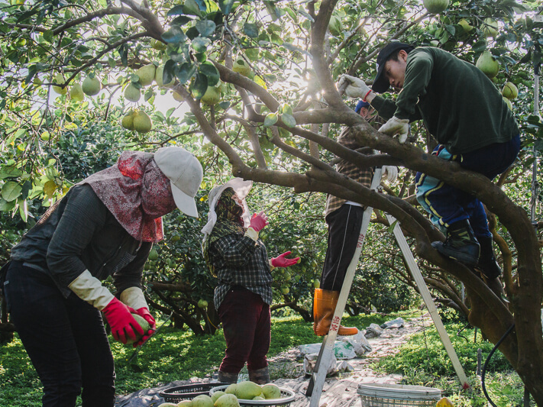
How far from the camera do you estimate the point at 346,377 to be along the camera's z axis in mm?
5255

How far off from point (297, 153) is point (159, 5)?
212cm

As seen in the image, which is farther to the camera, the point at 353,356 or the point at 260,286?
the point at 353,356

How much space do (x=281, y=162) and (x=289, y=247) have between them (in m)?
1.44

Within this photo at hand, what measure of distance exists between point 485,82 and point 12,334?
10159 mm

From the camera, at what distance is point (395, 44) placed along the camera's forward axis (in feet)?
7.69

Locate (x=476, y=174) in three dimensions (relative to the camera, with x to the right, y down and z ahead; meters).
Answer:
(0.89, -0.13, 1.93)

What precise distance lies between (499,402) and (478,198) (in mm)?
2325

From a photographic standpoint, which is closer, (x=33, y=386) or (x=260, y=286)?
(x=260, y=286)

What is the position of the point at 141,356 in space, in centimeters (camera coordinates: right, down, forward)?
(-212, 250, 727)

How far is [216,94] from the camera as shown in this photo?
8.17 ft

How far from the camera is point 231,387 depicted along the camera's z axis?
6.07 ft

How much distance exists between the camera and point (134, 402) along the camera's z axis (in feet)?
14.4

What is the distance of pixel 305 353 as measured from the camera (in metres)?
6.59

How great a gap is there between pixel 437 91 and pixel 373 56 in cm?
207

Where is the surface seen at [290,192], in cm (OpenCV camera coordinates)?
(28, -16, 657)

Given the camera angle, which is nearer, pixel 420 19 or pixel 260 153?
pixel 260 153

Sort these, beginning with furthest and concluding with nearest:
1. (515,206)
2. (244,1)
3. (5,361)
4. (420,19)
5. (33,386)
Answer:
(5,361), (33,386), (420,19), (515,206), (244,1)

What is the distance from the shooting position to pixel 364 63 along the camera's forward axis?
3985 mm

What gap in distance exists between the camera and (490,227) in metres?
3.81

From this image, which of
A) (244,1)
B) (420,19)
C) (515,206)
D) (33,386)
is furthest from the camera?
(33,386)

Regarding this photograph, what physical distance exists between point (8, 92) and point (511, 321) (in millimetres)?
3446

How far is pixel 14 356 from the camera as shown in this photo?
705 centimetres
